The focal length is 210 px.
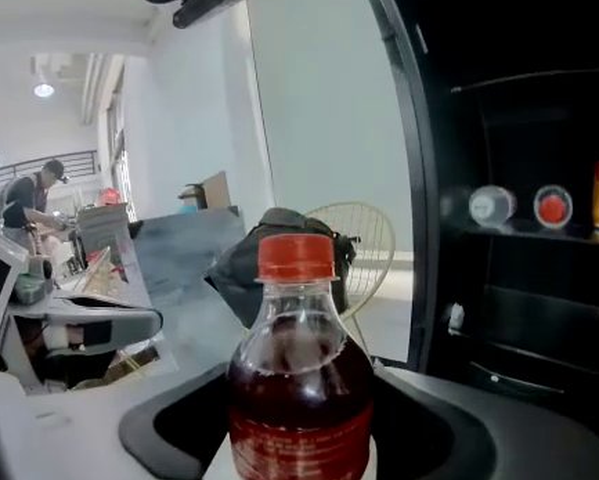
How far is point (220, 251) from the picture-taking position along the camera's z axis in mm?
988

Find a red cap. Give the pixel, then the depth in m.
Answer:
[295, 256], 0.085 m

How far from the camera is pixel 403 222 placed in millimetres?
836

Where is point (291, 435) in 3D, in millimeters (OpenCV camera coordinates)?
(-4, 77, 63)

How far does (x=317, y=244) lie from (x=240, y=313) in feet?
1.657

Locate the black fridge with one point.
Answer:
(585, 97)

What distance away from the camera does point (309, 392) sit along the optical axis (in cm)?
6.7

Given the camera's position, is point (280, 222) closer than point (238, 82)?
Yes

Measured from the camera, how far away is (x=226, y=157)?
1.099 metres

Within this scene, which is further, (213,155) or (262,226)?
(213,155)

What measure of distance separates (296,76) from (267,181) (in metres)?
0.592

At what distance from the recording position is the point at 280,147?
3.696 ft

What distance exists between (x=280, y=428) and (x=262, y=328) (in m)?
0.043

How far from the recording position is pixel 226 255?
598 millimetres

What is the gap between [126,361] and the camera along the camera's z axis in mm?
950

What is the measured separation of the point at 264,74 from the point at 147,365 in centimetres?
193.2

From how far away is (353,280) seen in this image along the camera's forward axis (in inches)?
35.04

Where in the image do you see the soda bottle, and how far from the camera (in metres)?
[298, 401], 0.066 metres

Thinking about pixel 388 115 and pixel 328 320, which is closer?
pixel 328 320

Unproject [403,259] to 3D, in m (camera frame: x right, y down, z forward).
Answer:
(0.462, 0.079, 0.869)
